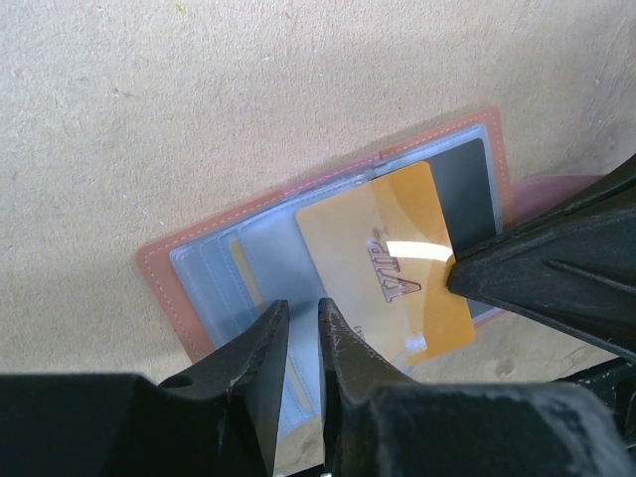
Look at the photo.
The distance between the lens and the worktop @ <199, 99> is 132mm.
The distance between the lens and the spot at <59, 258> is 132mm.
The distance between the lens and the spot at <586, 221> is 131mm.
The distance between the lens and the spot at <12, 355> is 136mm.
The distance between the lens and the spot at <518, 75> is 170mm.
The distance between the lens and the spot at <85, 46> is 117mm.
